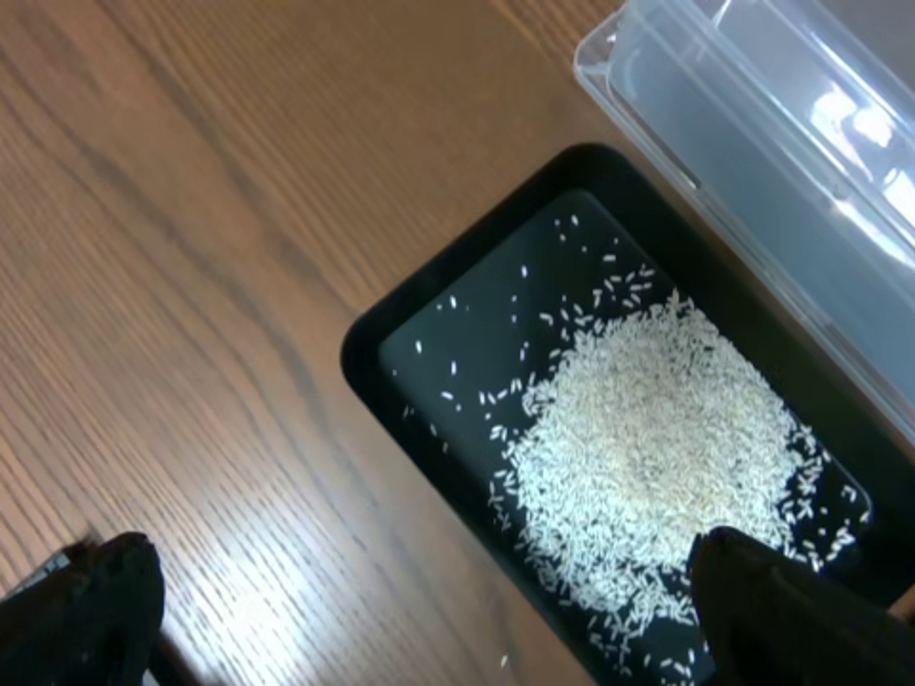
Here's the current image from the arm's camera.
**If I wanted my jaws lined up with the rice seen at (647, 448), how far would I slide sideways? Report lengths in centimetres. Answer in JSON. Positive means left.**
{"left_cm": -12.3}

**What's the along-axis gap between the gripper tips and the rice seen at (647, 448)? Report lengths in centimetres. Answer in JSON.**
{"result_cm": 20.8}

